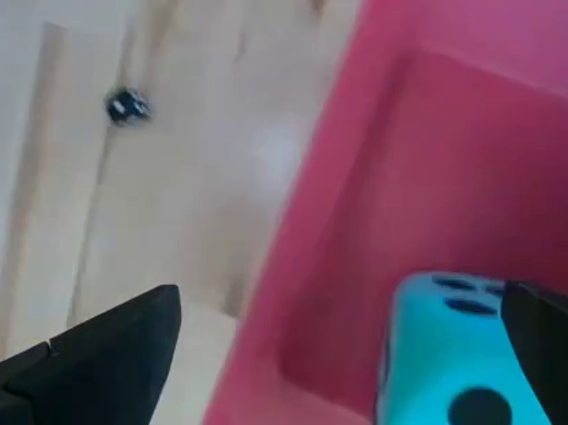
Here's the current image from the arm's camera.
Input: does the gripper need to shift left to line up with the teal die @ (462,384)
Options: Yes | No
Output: No
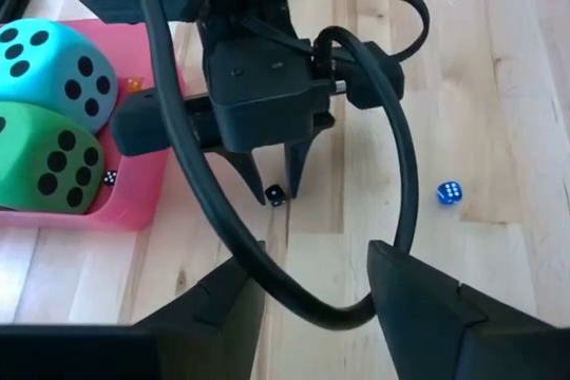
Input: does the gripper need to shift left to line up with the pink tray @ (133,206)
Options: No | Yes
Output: Yes
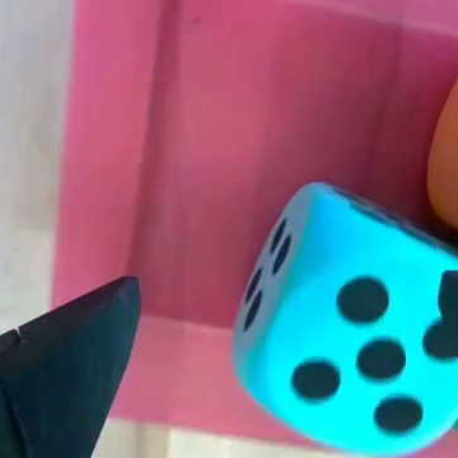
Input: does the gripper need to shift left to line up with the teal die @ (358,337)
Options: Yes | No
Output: No
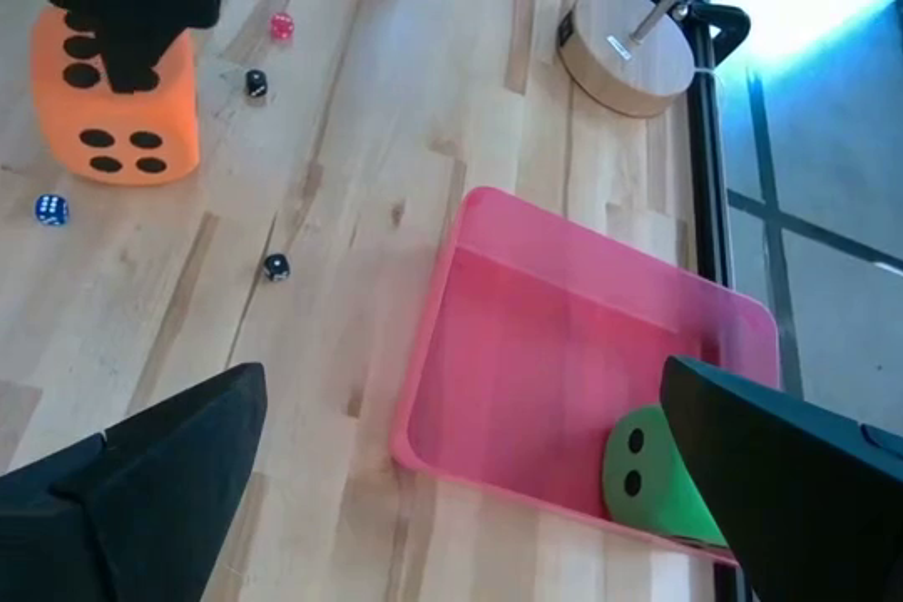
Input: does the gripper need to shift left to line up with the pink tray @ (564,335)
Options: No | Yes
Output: No
